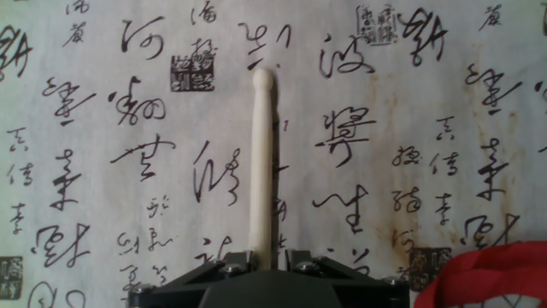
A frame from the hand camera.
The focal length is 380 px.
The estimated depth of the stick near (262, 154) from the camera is 26.8 cm.
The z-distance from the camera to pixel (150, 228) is 27.4 cm.
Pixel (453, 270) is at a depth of 25.8 cm.
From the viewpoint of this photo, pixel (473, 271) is 25.7 cm away.
